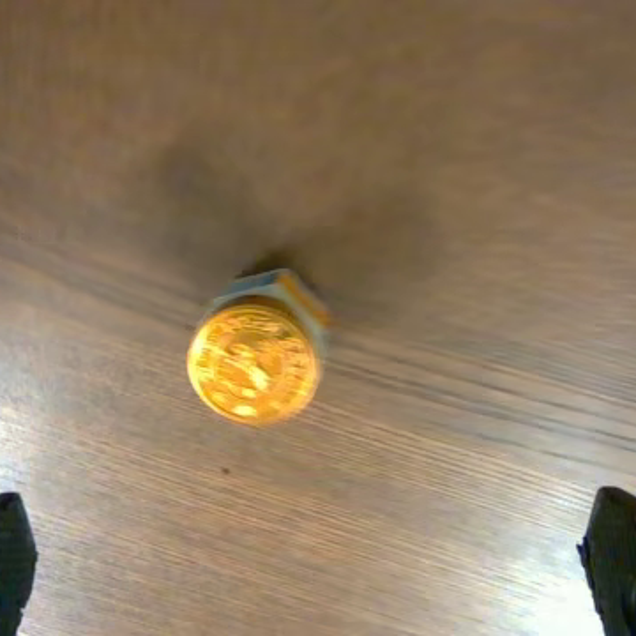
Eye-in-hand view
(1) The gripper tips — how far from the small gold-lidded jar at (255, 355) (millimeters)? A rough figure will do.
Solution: I estimate 83 millimetres.
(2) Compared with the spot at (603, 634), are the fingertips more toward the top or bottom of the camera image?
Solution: The fingertips are closer to the top edge than the spot at (603, 634).
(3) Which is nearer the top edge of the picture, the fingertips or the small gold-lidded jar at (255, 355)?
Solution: The small gold-lidded jar at (255, 355) is nearer the top of the picture than the fingertips.
